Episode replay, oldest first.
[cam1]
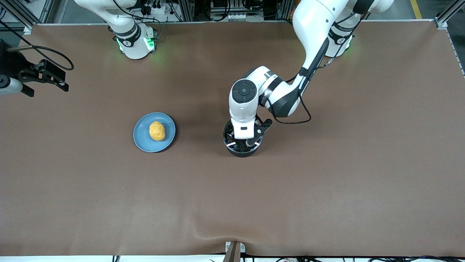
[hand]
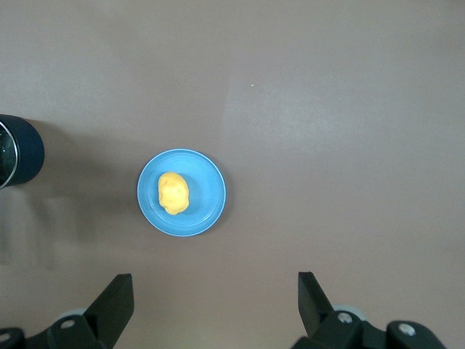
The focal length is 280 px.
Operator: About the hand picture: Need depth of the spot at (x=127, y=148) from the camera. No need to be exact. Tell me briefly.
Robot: 63 centimetres from the camera.
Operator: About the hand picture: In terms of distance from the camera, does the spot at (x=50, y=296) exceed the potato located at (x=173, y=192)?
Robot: yes
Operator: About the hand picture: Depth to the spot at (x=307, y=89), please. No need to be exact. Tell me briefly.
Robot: Depth: 61 centimetres.
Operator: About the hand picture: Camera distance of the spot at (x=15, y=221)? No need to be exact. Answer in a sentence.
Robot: The spot at (x=15, y=221) sits about 66 centimetres away.
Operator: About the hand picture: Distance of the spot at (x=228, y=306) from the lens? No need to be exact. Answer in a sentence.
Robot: That's 67 centimetres.
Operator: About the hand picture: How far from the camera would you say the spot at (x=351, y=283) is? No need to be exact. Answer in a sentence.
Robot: It's roughly 65 centimetres from the lens.
